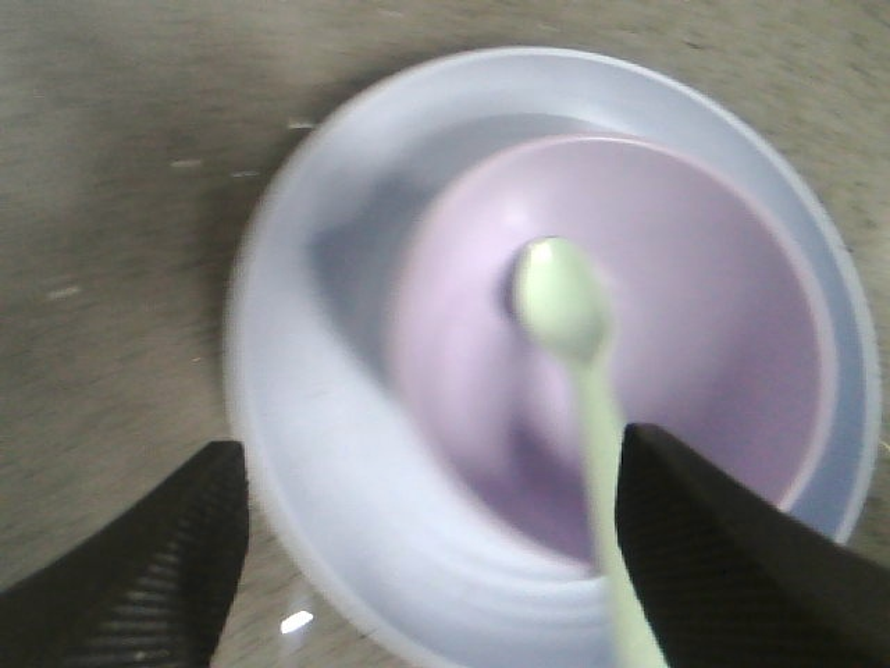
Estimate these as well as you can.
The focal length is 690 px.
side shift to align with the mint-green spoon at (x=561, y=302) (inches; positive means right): 1.9
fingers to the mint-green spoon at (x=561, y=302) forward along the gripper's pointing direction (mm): 122
